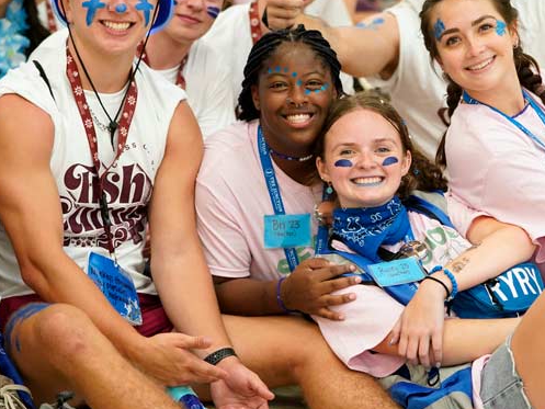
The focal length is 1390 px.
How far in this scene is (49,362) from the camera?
3058mm

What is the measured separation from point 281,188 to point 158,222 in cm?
32

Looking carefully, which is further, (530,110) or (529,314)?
(530,110)

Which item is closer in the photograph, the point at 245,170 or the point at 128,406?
the point at 128,406

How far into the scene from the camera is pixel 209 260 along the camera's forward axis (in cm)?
347

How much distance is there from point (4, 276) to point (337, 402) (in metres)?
0.88

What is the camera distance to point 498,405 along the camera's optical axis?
9.68 ft

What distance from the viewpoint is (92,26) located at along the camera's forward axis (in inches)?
131

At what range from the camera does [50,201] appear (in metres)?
3.20

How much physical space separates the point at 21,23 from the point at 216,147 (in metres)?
1.13

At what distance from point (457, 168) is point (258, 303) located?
0.59m

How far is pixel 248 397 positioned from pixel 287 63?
84 centimetres

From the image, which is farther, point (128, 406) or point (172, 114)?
point (172, 114)

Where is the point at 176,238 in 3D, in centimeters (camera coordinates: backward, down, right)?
(-336, 8, -23)

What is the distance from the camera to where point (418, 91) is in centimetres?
416

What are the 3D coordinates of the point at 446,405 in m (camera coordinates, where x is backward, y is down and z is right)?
(-3.04, 0.44, 0.38)

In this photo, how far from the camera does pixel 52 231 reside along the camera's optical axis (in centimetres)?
319

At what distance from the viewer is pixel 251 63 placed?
11.6 feet

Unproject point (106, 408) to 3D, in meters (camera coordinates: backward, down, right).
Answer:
(-2.95, 0.43, -0.34)

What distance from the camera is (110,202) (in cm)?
338

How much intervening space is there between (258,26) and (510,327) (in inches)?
59.6
